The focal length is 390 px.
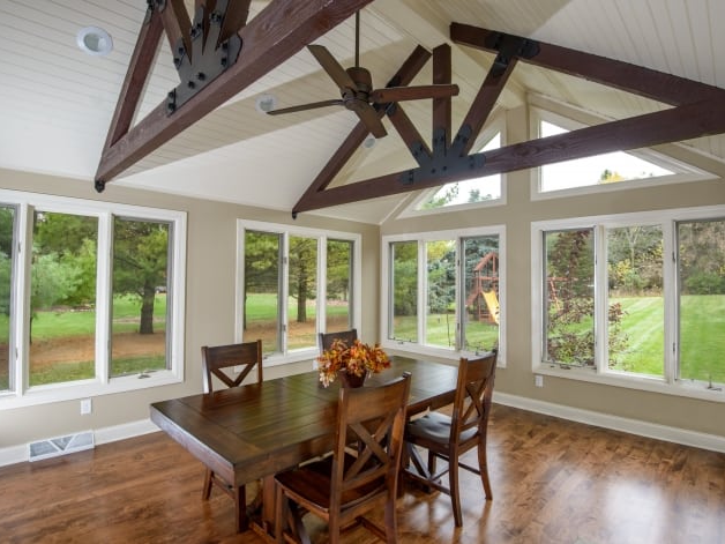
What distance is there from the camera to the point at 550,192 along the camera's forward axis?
4423 millimetres

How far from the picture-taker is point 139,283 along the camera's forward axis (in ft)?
12.9

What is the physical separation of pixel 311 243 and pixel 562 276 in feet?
10.5

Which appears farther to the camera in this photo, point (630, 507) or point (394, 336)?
point (394, 336)

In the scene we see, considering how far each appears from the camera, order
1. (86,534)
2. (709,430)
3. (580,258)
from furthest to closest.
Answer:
1. (580,258)
2. (709,430)
3. (86,534)

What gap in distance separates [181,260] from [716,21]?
4344mm

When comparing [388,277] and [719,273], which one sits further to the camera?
[388,277]

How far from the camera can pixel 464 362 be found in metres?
2.28

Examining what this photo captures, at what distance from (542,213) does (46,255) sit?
496 centimetres

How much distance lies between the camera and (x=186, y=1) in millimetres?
2657

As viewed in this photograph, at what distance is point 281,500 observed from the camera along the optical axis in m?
2.08

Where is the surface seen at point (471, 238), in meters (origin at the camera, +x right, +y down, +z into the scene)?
(1.46, -0.45, 5.19)

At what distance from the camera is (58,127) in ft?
10.1

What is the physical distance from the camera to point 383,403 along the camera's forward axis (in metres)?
1.86

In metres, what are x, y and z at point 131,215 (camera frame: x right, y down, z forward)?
(-2.26, -0.55, 3.83)

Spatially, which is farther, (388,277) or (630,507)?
(388,277)

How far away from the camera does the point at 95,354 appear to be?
12.1ft

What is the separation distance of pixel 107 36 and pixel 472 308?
455 centimetres

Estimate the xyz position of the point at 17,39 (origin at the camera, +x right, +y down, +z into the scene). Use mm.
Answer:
(-2141, -1442, 2447)

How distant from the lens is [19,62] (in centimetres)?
258

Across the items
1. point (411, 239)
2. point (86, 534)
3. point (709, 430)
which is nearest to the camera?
point (86, 534)

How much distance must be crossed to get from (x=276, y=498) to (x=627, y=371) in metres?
3.69

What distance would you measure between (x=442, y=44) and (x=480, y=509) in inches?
142
